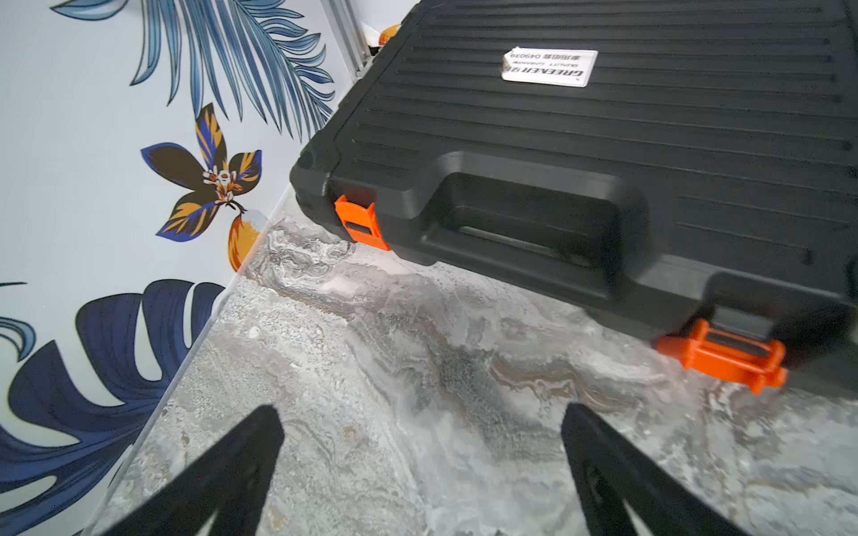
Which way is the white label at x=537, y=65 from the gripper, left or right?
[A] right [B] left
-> A
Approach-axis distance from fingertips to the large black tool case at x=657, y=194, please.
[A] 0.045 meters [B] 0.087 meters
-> B
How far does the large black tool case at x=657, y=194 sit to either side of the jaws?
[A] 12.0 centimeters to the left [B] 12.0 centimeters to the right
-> B
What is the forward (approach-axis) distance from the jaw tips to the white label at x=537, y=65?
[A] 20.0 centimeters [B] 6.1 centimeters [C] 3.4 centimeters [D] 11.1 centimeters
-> A
